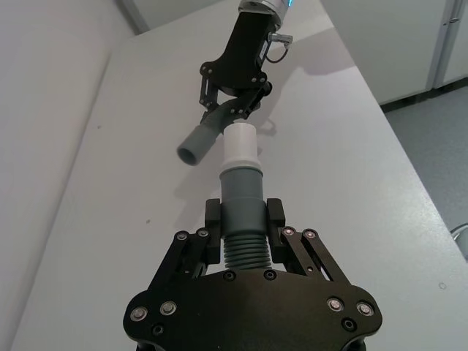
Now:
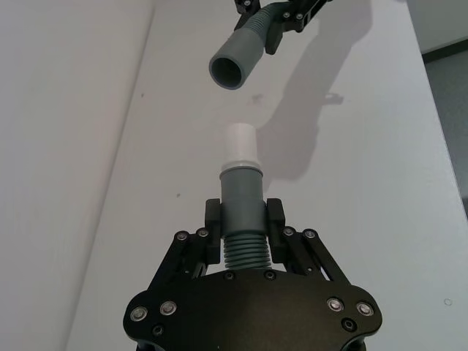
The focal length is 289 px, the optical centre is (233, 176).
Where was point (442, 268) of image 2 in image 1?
[430, 254]
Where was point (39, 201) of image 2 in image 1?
out of view
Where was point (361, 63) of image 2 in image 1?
[326, 98]
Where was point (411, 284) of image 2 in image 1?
[407, 271]
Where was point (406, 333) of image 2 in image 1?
[414, 317]
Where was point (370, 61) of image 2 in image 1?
[333, 96]
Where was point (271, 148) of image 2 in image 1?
hidden
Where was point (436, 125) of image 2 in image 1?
[396, 142]
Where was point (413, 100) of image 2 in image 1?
[374, 124]
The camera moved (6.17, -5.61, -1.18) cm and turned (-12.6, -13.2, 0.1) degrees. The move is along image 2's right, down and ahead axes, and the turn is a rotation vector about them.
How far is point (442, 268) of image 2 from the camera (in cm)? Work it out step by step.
In image 1: (430, 254)
Lens distortion: small
Corrected for the turn = (430, 254) rotated by (12.6, 13.2, -0.1) degrees = (537, 197)
Disparity in x = 537 − 442 = 95 px
Pixels from centre = 537 − 233 = 304 px
Depth = (focal length × move right − pixels from centre × move ahead) ÷ disparity = (289 × 6.17 − 304 × (-1.18)) ÷ 95 = (1783.13 − (-358.72)) ÷ 95 = 2141.85 ÷ 95 = 22.5 cm
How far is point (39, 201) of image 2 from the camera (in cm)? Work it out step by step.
In image 1: out of view, so can't triangulate
Depth ≈ 35.3 cm
